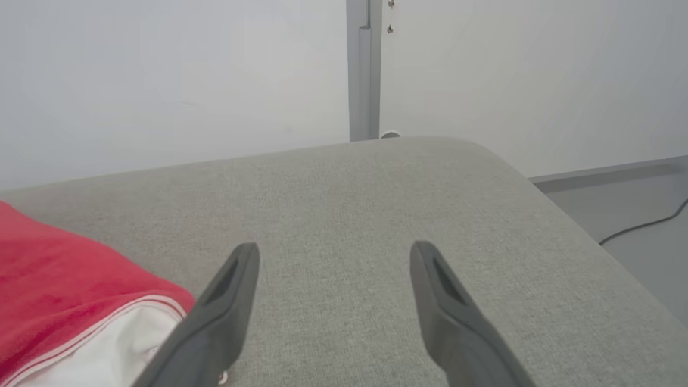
Operator: In terms of depth, which comes first from the camera: the point at 455,4 or the point at 59,123? Tell me briefly.
Robot: The point at 59,123, it seems.
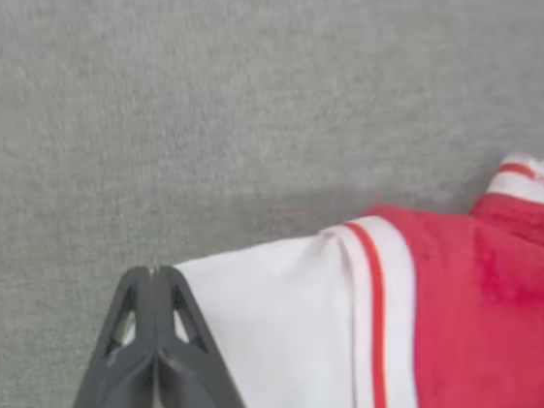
Operator: In terms of depth, which comes first from the camera: the point at 430,0 or the point at 135,177? Tell me briefly.
Robot: The point at 135,177, it seems.
